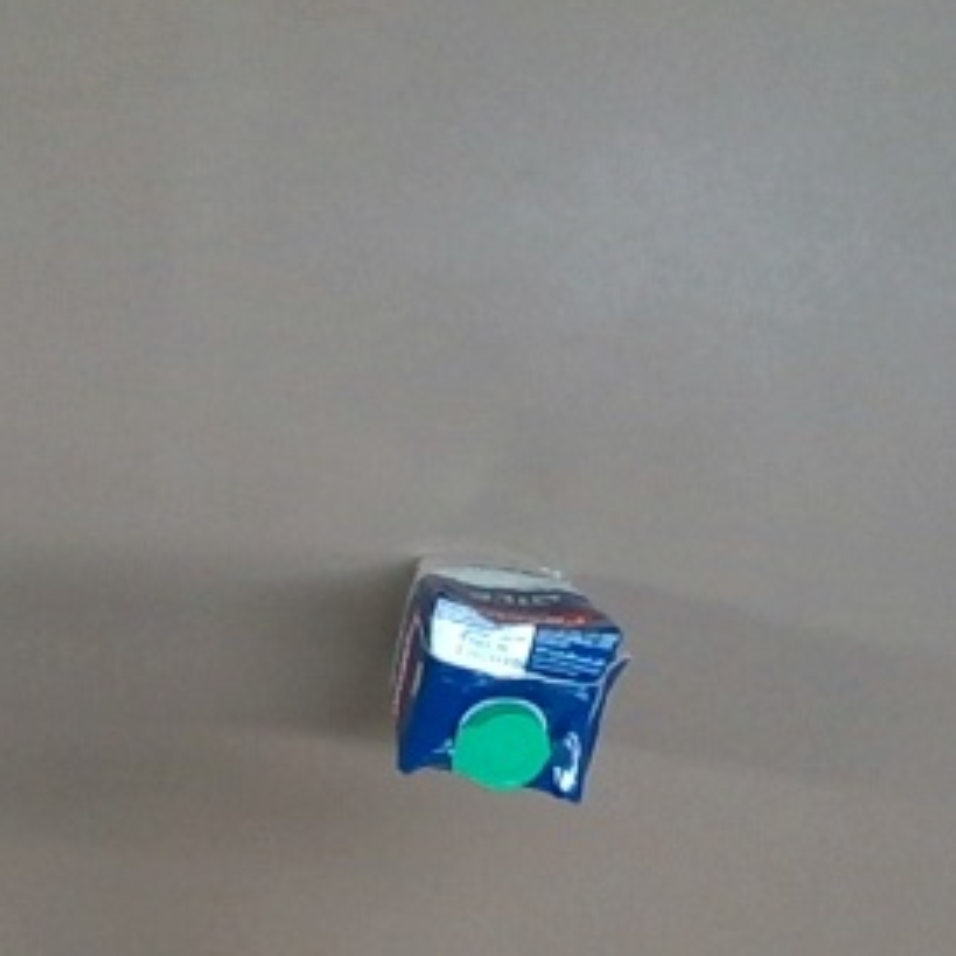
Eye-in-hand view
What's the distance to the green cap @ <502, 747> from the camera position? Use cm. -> Somewhere near 46.8 cm.
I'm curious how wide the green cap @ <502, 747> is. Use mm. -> I'd say 34 mm.
